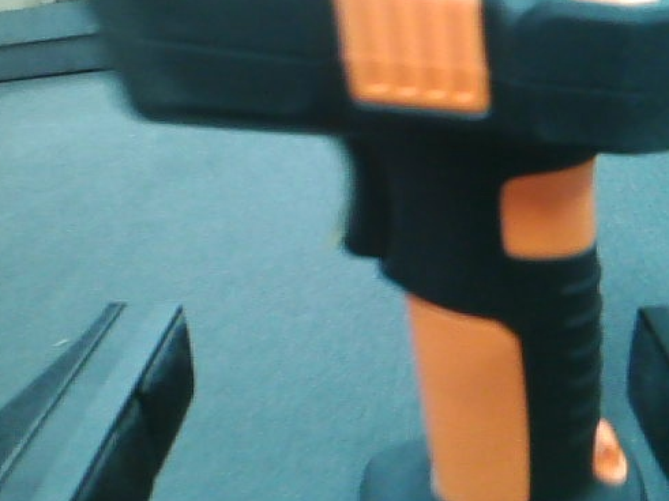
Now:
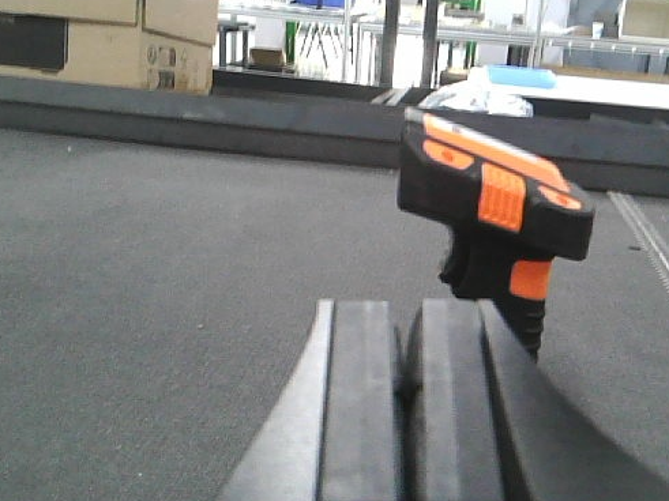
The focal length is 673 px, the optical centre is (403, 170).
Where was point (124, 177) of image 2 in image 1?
[14, 126]
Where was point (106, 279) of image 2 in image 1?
out of view
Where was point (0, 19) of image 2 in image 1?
out of view
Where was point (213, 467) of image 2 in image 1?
out of view
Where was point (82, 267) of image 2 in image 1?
out of view
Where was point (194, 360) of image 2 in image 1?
hidden
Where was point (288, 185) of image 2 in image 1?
hidden
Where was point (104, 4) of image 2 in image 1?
out of view
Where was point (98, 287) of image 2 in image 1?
out of view
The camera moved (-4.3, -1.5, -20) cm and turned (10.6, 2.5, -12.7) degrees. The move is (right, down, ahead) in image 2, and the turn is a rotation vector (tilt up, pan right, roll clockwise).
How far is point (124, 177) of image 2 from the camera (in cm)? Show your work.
In image 1: (14, 126)
Lens distortion: small
Without the rotation = (14, 126) rotated by (-10.6, -2.5, 12.7) degrees = (-17, 161)
Parallax in x = -17 - 124 = -141 px
Pixels from centre = -17 - 403 = -420 px
Depth = (focal length × move right - pixels from centre × move ahead) / parallax = (673 × (-4.3) - (-420) × (-20)) / (-141) = (-2893.9 - 8400) / (-141) = -11293.9 / (-141) = 80.1 cm
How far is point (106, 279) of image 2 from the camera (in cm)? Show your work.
In image 1: out of view, so can't triangulate
Estimated depth ≈ 54.9 cm
